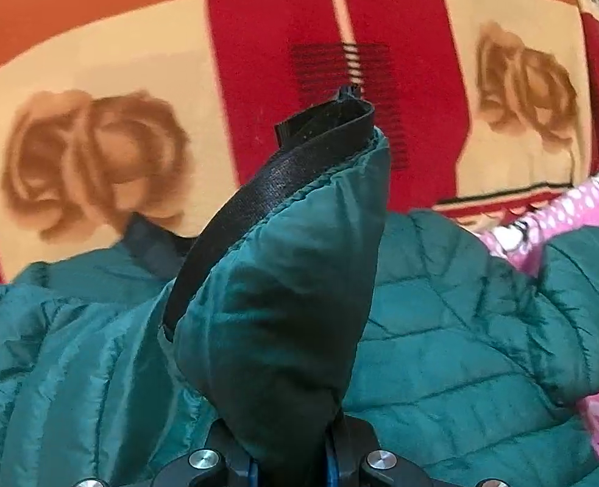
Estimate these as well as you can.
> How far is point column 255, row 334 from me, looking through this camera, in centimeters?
8 cm
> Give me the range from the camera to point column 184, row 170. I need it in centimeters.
33 cm
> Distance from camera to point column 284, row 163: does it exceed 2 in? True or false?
true
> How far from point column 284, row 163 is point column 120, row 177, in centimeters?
28 cm
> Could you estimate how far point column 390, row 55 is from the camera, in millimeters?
349 mm
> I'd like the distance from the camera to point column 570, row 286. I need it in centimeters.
25 cm
